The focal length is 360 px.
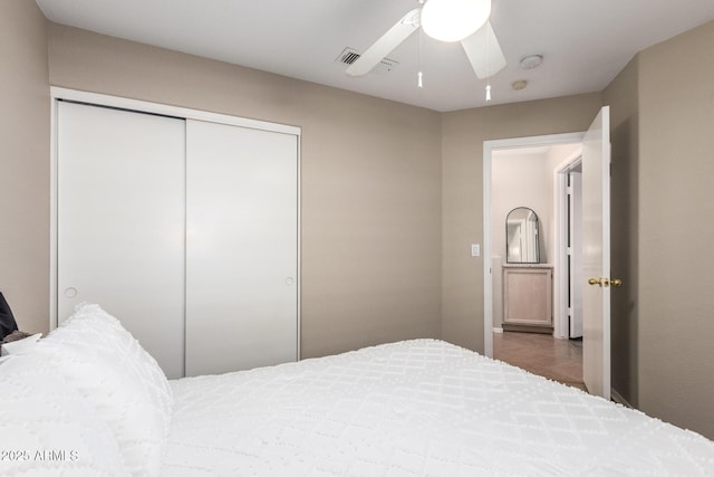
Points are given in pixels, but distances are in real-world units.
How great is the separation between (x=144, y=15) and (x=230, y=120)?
75 cm

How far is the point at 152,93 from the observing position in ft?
7.72

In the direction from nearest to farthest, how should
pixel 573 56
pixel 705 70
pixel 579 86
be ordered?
1. pixel 705 70
2. pixel 573 56
3. pixel 579 86

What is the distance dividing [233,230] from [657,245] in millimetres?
2825

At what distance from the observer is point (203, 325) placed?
2506 mm

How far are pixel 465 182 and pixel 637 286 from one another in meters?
1.58

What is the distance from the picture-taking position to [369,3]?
75.9 inches

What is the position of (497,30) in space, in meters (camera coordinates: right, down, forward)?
(0.84, -1.24, 2.19)

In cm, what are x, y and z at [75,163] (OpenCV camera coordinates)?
(-169, -45, 218)

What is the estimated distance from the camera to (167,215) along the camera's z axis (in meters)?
2.43

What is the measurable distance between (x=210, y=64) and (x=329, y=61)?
0.83 m

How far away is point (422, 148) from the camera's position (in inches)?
136

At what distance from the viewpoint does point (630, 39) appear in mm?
2279

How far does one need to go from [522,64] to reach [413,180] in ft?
4.13

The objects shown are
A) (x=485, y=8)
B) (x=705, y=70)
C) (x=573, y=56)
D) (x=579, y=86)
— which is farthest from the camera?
(x=579, y=86)

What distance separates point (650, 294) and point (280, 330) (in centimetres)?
254

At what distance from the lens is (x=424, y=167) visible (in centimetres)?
347

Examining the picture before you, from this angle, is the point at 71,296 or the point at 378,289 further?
the point at 378,289

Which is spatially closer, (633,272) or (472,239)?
(633,272)

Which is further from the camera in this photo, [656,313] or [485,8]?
[656,313]

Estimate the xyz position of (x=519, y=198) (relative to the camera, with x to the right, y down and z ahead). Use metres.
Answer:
(2.39, -0.59, 5.36)

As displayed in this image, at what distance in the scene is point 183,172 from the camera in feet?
8.14

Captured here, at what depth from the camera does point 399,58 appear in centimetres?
253
